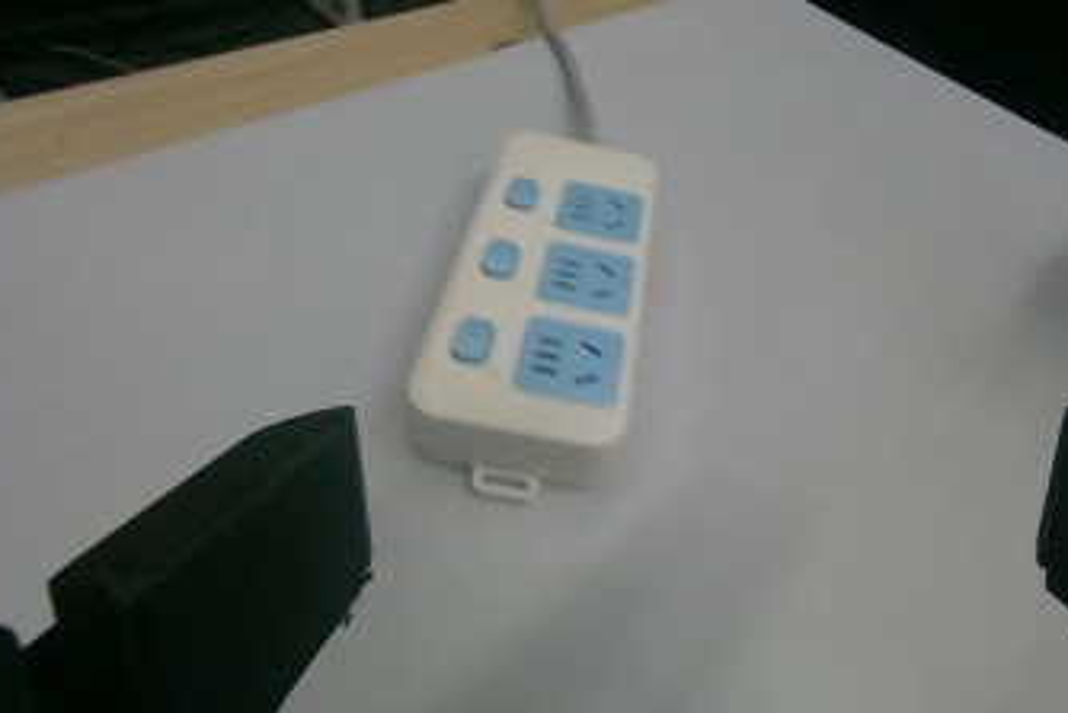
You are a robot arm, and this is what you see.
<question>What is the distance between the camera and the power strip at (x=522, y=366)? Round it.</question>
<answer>Approximately 23 centimeters.</answer>
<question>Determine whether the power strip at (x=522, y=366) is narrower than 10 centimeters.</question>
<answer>Yep</answer>
